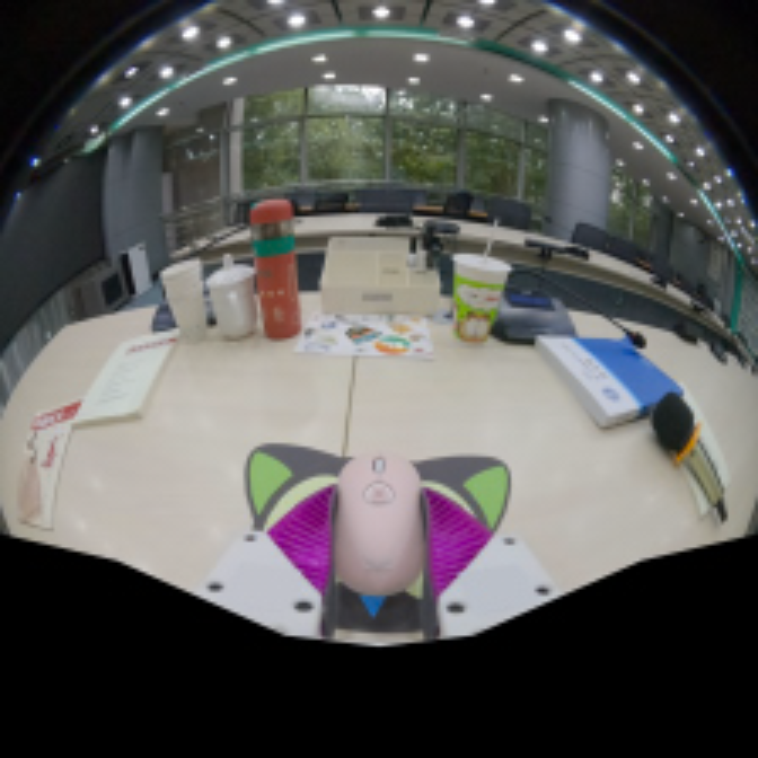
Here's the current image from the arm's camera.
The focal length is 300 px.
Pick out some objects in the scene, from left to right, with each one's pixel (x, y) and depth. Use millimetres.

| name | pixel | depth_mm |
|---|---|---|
| white paper cup | [187, 313] | 428 |
| white lidded mug | [231, 289] | 403 |
| red thermos bottle | [272, 221] | 358 |
| beige storage box | [360, 275] | 537 |
| colorful sticker sheet | [370, 336] | 476 |
| white paper cup | [478, 279] | 386 |
| black microphone | [546, 252] | 1401 |
| blue and white book | [614, 380] | 351 |

